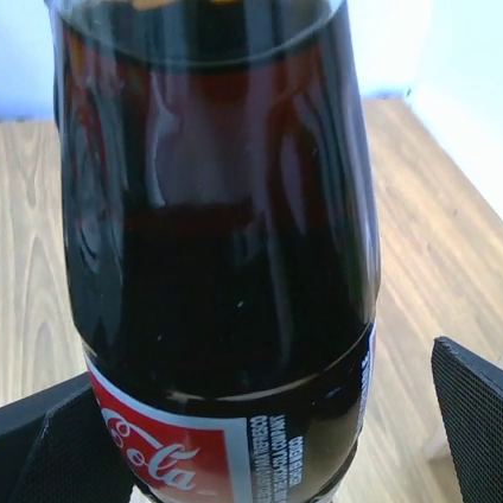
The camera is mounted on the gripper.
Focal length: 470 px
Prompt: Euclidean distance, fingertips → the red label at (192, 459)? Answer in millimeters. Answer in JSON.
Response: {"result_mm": 70}

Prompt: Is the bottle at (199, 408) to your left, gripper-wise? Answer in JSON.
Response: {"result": true}

